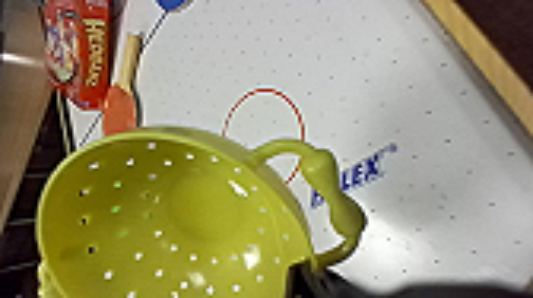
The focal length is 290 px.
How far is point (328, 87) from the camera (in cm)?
28.7
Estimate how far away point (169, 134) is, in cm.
11.9
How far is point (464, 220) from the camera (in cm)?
21.2
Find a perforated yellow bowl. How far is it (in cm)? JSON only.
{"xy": [172, 223], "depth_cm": 16.9}
